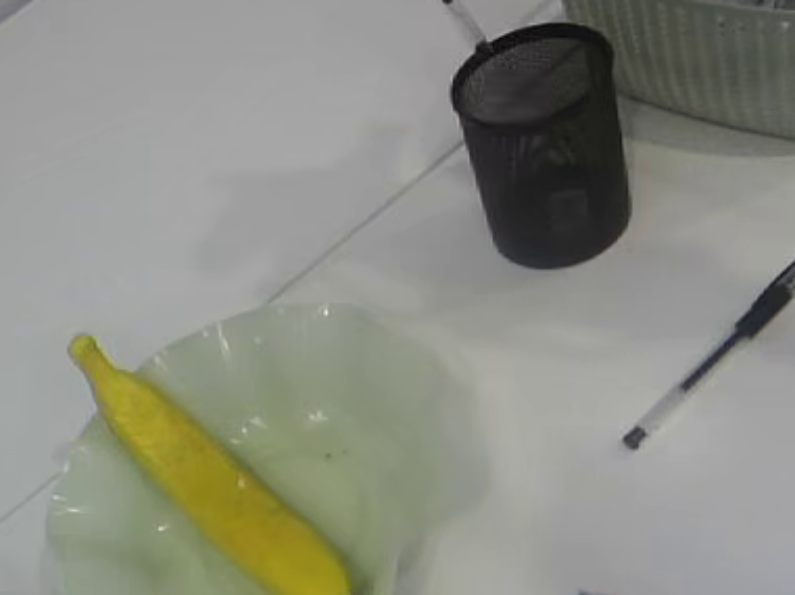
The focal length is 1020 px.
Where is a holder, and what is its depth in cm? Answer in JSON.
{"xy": [545, 140], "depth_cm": 52.7}
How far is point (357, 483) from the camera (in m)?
0.542
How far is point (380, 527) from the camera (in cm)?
51.5
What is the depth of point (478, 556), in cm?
49.5
